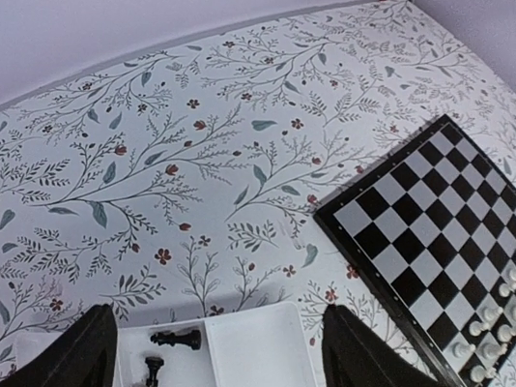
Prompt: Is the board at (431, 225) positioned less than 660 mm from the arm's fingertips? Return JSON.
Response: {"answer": true}

